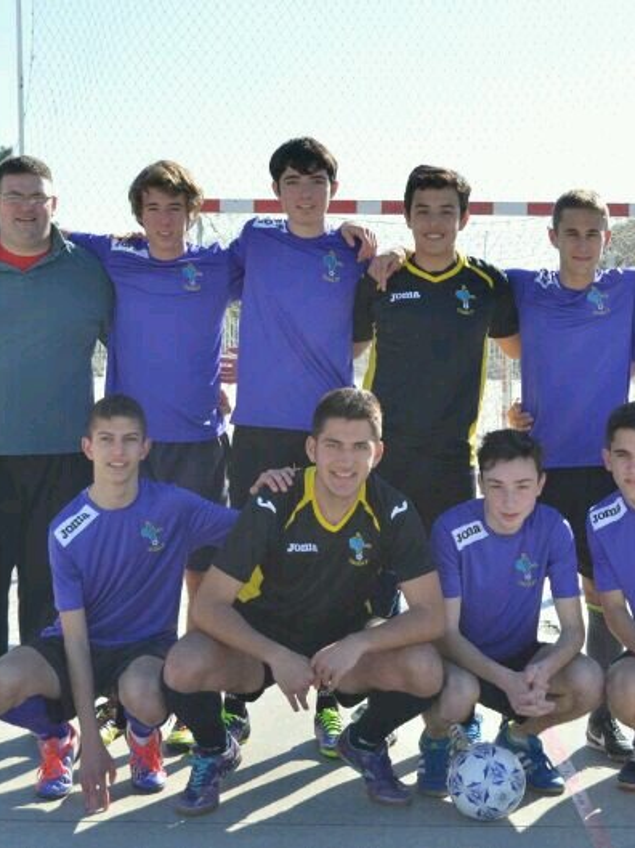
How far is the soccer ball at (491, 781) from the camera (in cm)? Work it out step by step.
Edges: (446, 781), (526, 781)
Real size across the view: about 24.5 cm
Size in the image = 526 - 446 = 80 px
Focal length: about 1140 px
Depth = focal length * real size / size in the image = 1140 * 24.5 / 80 = 349.1 cm
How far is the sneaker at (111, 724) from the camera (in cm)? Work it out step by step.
Edges: (102, 700), (111, 744)
Real size across the view: about 16.9 cm
Size in the image = sqrt((111 - 102)^2 + (744 - 700)^2) = 45 px
Depth = focal length * real size / size in the image = 1140 * 16.9 / 45 = 428.1 cm
